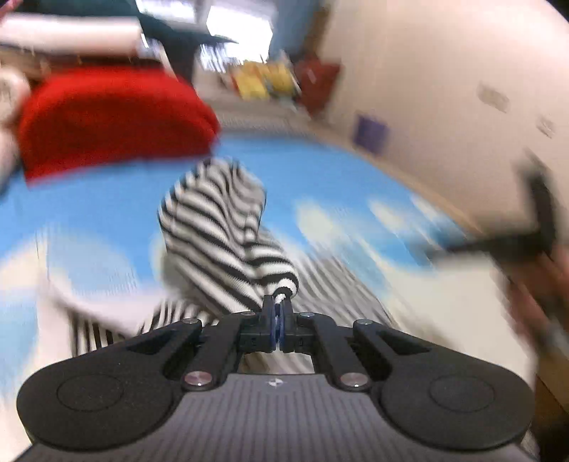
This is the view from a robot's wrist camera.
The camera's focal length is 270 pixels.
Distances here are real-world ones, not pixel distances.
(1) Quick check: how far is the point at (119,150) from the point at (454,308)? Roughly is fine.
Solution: Looks like 85cm.
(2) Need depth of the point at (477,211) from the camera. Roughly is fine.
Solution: 113cm from the camera.
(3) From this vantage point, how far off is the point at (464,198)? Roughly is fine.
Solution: Maybe 119cm.
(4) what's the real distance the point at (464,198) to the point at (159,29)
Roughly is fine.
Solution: Straight line: 159cm.
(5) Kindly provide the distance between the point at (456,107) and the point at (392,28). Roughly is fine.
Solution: About 68cm.
